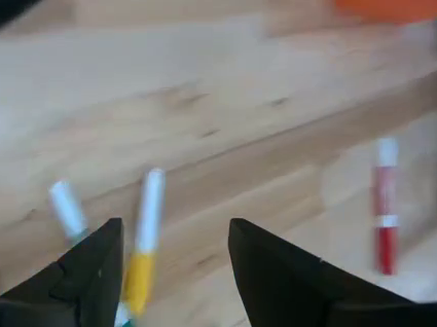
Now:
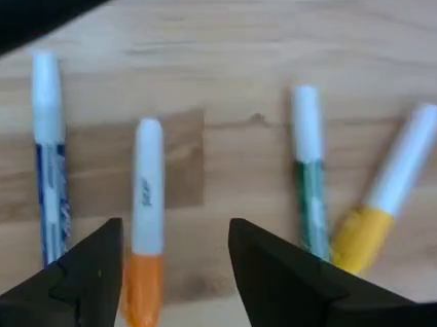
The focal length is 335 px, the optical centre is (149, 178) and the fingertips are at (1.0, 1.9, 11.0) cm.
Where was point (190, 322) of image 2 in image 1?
out of view
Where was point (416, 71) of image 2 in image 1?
[137, 149]
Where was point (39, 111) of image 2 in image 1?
out of view
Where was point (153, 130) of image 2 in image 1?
out of view
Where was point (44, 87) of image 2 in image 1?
out of view
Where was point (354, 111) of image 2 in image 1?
[102, 187]
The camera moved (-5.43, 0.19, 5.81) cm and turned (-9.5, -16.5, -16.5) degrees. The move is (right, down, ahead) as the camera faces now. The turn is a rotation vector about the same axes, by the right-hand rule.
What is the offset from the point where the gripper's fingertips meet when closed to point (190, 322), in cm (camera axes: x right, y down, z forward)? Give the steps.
In image 1: out of view, so can't triangulate
Estimated depth ≈ 14.7 cm
Right of the camera = (x − centre x) × depth ÷ focal length = (190 − 149) × 14.7 ÷ 335 = 1.8 cm
Down from the camera = (y − centre y) × depth ÷ focal length = (322 − 178) × 14.7 ÷ 335 = 6.3 cm
Offset = (right, down, depth) − fingertips = (1.8, 6.3, 14.7) − (1.0, 1.9, 11.0) = (0.8, 4.4, 3.7) cm
Between the fingers? no
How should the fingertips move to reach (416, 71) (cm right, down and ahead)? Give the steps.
In image 1: (137, 149)
Lens distortion: small
Corrected for the turn = (137, 149) rotated by (9.5, 16.5, 16.5) degrees = (253, 102)
Disparity in x = 253 − 416 = -163 px
Pixels from centre = 253 − 149 = 104 px
Depth = (focal length × move right − pixels from centre × move ahead) ÷ disparity = (335 × (-5.43) − 104 × 5.81) ÷ (-163) = (-1819.05 − 604.24) ÷ (-163) = -2423.29 ÷ (-163) = 14.9 cm
Right of the camera ≈ 12.1 cm
Down from the camera ≈ -4.8 cm
Offset = (right, down, depth) − fingertips = (12.1, -4.8, 14.9) − (1.0, 1.9, 11.0) = (11.1, -6.7, 3.9) cm
Between the fingers? no
